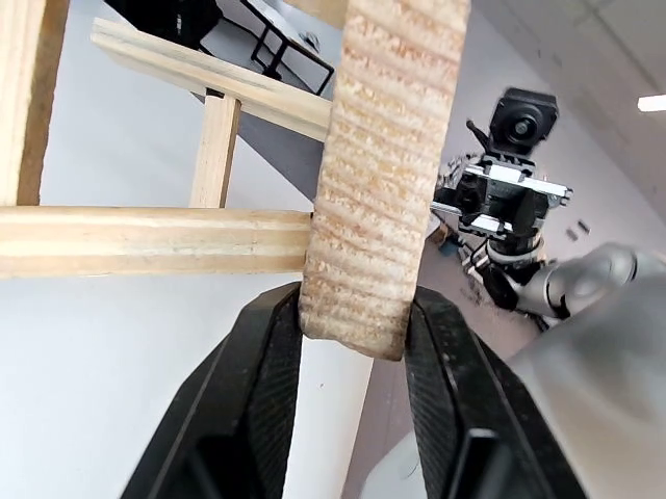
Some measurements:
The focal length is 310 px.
### What's the z-distance of the crossbar @ (157,239) from the camera? Roughly is fine.
0.10 m

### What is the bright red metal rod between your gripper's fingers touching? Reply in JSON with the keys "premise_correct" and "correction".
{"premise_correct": false, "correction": "The thing between the fingers is a piece of pale wood, not a bright red metal rod."}

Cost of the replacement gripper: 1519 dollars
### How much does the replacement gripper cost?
1519 dollars

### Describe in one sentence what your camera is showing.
A black two-fingered gripper holds a piece of pale wood near a wooden frame over a white surface, with a robot arm carrying a camera on the right.

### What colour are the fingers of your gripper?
Black

